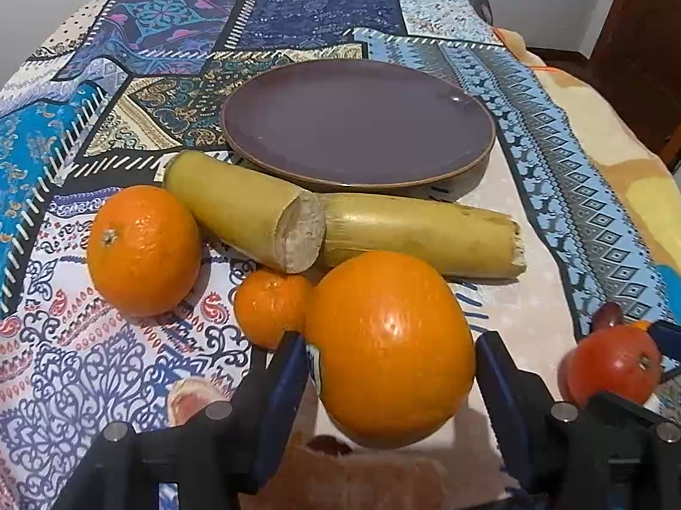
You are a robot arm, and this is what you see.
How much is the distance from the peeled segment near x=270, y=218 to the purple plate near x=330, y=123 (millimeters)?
Estimated: 141 millimeters.
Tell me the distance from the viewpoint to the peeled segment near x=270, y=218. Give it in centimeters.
It's roughly 13.8 centimeters from the lens.
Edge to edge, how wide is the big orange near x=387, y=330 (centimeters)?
The big orange near x=387, y=330: about 4.9 centimeters.
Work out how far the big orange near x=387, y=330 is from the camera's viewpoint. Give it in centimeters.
I'd say 9.9 centimeters.
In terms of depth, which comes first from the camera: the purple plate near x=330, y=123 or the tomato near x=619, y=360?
The tomato, it seems.
